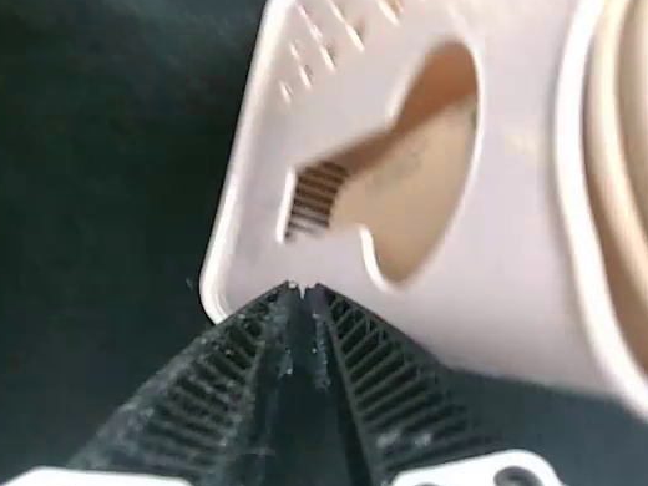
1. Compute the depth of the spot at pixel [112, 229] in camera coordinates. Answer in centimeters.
About 19.6 cm
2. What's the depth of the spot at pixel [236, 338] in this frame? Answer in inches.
About 4.5 in
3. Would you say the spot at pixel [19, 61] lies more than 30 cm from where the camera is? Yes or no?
No
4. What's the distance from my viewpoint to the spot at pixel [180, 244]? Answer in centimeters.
About 20.6 cm
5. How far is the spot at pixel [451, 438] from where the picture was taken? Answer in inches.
About 3.5 in
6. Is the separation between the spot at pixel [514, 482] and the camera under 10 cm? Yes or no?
Yes
